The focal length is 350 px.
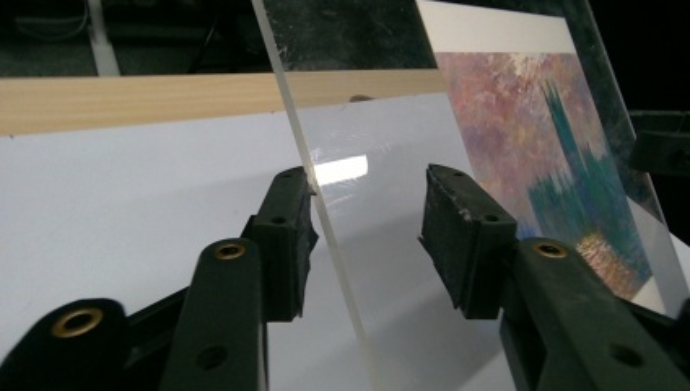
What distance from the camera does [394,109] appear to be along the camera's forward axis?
0.121 metres

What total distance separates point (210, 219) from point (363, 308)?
0.183 metres

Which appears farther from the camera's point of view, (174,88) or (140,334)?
(174,88)

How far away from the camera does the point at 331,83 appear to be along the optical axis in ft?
0.347

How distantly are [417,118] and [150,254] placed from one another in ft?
0.609

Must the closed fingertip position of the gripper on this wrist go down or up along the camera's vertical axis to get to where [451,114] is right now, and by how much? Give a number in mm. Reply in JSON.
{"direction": "up", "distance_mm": 33}

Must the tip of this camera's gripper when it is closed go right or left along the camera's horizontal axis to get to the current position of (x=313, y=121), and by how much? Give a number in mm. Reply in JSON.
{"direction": "left", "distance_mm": 19}

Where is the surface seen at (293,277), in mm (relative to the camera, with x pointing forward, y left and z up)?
(80, 12, -19)

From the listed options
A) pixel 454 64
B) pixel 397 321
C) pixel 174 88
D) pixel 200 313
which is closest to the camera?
pixel 200 313

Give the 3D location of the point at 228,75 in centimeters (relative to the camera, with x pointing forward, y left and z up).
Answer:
(41.2, 13.6, 14.0)

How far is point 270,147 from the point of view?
12.74 inches

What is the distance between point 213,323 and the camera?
5.4 cm

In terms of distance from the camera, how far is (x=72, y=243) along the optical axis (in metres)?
0.209

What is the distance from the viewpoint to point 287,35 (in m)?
0.101

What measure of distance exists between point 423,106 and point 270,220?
0.257 feet

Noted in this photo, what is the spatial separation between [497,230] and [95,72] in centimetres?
141.0

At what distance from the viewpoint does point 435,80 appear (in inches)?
5.37

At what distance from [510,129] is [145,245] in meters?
0.218

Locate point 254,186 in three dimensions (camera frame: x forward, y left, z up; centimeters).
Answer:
(28.4, 7.3, 0.7)

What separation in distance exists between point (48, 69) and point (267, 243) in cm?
140.4

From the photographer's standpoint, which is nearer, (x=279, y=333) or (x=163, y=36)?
(x=279, y=333)

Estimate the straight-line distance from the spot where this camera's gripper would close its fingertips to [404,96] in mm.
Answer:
41

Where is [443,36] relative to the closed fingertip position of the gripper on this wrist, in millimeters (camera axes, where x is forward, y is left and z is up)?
(34, -31, 68)

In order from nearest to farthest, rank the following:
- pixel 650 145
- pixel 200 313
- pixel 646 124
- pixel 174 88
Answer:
pixel 200 313 → pixel 650 145 → pixel 646 124 → pixel 174 88

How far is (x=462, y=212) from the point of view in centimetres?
8.0

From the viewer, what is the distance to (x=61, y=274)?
0.195 meters

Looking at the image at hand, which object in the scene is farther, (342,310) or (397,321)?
(342,310)
